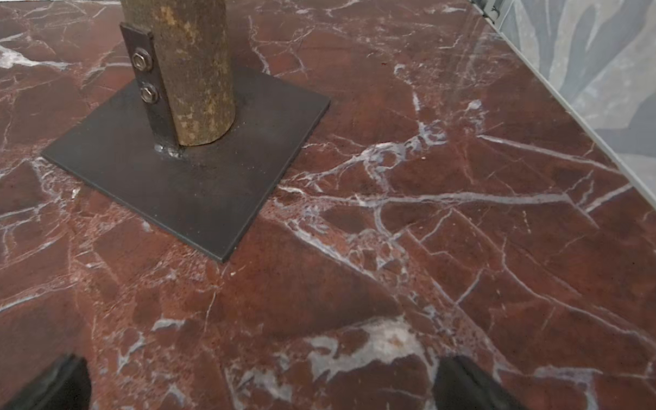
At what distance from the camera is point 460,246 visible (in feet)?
0.727

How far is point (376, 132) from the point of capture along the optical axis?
0.264m

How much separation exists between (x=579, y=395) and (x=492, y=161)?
0.127m

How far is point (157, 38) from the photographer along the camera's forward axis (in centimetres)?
16.1

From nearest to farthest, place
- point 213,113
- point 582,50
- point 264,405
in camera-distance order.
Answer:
1. point 264,405
2. point 213,113
3. point 582,50

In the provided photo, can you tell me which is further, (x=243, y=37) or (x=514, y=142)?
(x=243, y=37)

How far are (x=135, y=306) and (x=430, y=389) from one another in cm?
13.8

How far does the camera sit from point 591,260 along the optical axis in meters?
0.231

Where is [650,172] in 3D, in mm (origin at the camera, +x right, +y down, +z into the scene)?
(247, -28, 339)

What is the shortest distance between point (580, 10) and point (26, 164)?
47.9cm

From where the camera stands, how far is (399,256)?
21.1 centimetres

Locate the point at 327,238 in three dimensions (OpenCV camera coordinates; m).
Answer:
(-0.002, 0.016, 0.210)

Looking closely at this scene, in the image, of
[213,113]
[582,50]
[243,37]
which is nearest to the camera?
[213,113]

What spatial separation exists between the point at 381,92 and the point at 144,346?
229 mm

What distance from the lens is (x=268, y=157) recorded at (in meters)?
0.231

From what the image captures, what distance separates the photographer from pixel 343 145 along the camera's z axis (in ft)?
0.827

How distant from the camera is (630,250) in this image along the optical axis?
239mm

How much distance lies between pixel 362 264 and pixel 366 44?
20.6 cm

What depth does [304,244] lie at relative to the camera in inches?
8.08

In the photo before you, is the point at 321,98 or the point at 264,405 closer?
the point at 264,405

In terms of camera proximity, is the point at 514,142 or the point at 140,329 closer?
the point at 140,329

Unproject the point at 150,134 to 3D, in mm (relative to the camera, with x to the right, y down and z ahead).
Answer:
(-120, -44, 227)

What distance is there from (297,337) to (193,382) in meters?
0.050
